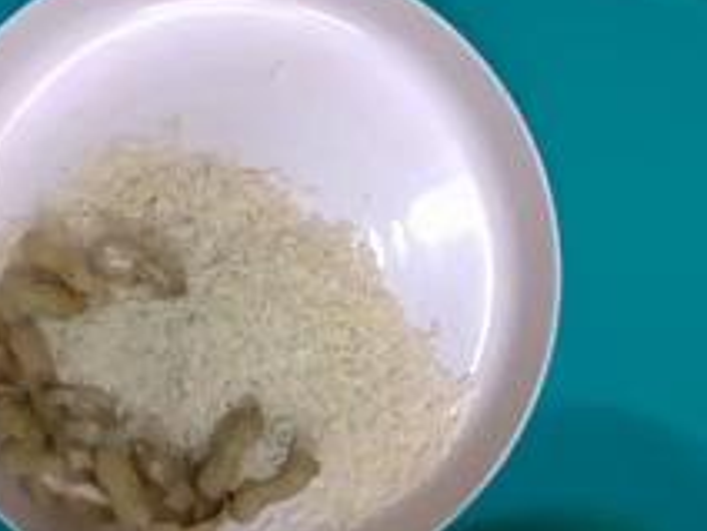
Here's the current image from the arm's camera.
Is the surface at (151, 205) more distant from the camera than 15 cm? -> yes
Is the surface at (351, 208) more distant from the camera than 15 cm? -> yes
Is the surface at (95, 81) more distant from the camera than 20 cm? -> yes
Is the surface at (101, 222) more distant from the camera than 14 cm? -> yes
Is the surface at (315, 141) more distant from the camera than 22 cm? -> yes
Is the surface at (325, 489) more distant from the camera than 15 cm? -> yes
